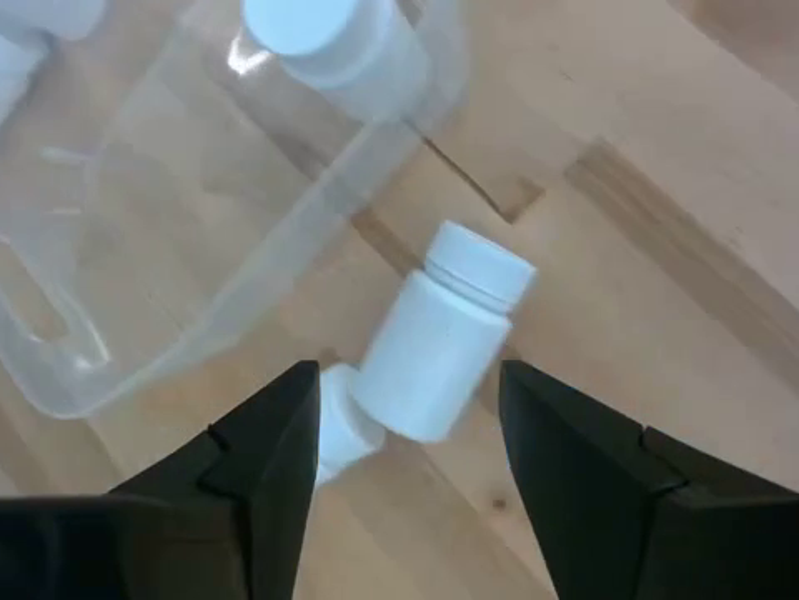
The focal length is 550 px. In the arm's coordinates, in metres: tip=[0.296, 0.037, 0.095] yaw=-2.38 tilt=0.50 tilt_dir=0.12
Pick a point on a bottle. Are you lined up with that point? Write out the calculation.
Bottle: pixel (345, 44)
Spot straight below the gripper: (493, 339)
Error right in the image: about -0.035 m
Error up in the image: about 0.085 m
Image right, in the arm's axes = (cos(yaw), sin(yaw)) = (cos(-2.38), sin(-2.38)) = (-0.724, -0.690)
Image up, in the arm's axes = (-sin(yaw), cos(yaw)) = (0.690, -0.724)
Move = error right * image right + error up * image up = -0.035 * (-0.724, -0.690) + 0.085 * (0.690, -0.724) = (0.084, -0.037) m
Target = tip + move = (0.296, 0.037) + (0.084, -0.037) = (0.380, 0.000) m
Distance to move = sqrt(0.084^2 + (-0.037)^2) = 0.092 m
Lined up (within 0.02 m)? 0.092 >= 0.02, so no
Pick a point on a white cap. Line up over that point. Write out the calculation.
White cap: pixel (470, 265)
Spot straight below the gripper: (493, 339)
Error right in the image: about -0.008 m
Error up in the image: about 0.024 m
Image right, in the arm's axes = (cos(yaw), sin(yaw)) = (cos(-2.38), sin(-2.38)) = (-0.724, -0.690)
Image up, in the arm's axes = (-sin(yaw), cos(yaw)) = (0.690, -0.724)
Move = error right * image right + error up * image up = -0.008 * (-0.724, -0.690) + 0.024 * (0.690, -0.724) = (0.022, -0.012) m
Target = tip + move = (0.296, 0.037) + (0.022, -0.012) = (0.318, 0.025) m
Distance to move = sqrt(0.022^2 + (-0.012)^2) = 0.025 m
Lined up already (within 0.02 m)? 0.025 >= 0.02, so no
